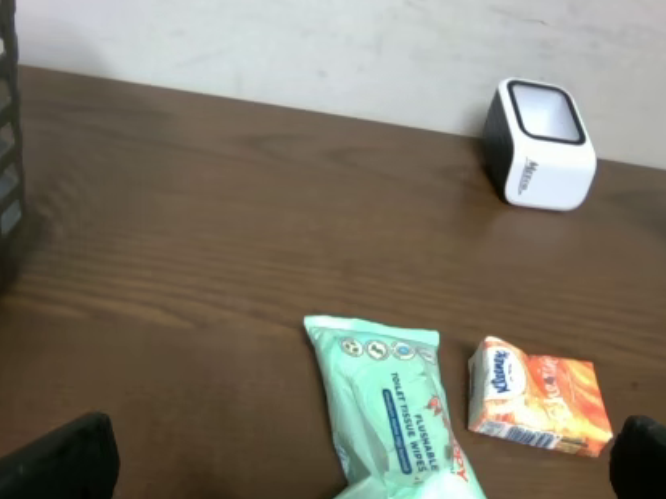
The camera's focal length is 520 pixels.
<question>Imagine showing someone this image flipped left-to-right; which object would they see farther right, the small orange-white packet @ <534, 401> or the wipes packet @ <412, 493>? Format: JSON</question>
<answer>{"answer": "the wipes packet"}</answer>
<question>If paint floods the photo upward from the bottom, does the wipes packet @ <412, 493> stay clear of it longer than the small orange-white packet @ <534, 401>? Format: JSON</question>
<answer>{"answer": "no"}</answer>
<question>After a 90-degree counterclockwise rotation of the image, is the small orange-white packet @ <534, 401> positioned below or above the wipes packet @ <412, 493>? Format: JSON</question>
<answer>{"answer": "above"}</answer>
